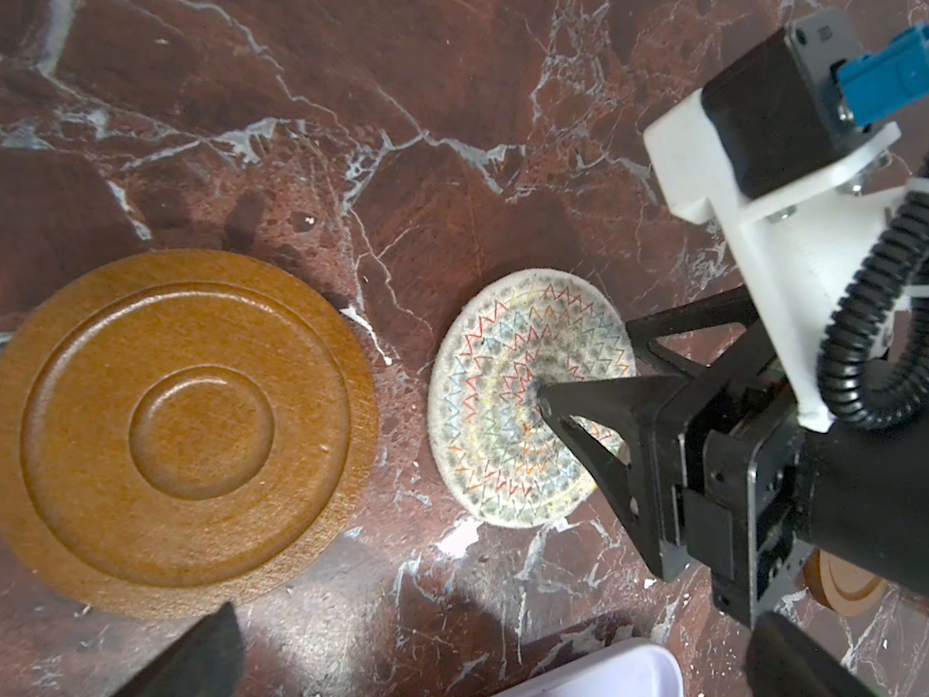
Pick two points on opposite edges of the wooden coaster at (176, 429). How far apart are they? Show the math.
Real size ≈ 10.5 cm
Edge pixels: (122, 260), (230, 600)
Size in pixels = √((230 − 122)² + (600 − 260)²) = 357 px
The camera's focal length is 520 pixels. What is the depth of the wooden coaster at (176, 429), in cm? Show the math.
Distance = focal length × real size ÷ size in pixels = 520 × 10.5 ÷ 357 = 15.3 cm
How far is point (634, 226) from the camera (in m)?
0.255
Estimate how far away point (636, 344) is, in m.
0.250
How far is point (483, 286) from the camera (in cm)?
21.9
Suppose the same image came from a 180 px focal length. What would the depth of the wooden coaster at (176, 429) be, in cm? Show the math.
Distance = focal length × real size ÷ size in pixels = 180 × 10.5 ÷ 357 = 5.3 cm
